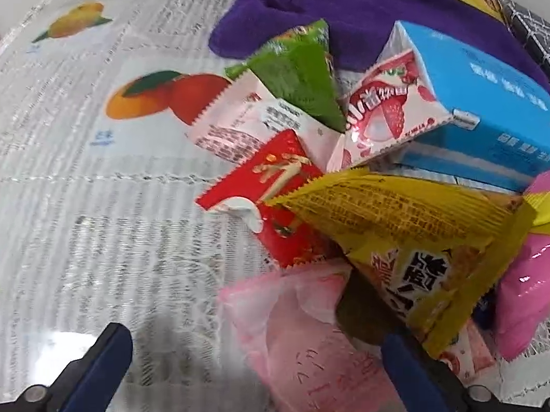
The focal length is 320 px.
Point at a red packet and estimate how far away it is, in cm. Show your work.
Location: (280, 167)
Edges: (242, 163), (321, 260)
Apparent size = √((321 − 242)² + (260 − 163)²) = 125 px
Actual size ≈ 5.4 cm
Depth = focal length × actual size / apparent size = 320 × 5.4 / 125 = 13.8 cm
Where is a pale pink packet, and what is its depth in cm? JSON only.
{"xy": [326, 386], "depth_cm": 11.1}
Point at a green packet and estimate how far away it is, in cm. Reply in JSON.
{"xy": [292, 64], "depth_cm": 13.3}
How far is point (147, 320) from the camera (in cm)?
12.6
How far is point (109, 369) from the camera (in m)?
0.089
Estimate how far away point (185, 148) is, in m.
0.164
